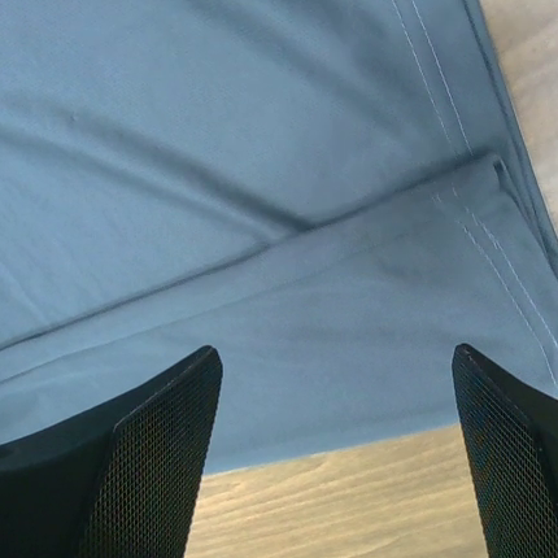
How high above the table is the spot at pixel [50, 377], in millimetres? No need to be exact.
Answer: 0
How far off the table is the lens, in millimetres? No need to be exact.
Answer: 193
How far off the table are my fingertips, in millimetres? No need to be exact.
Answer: 77
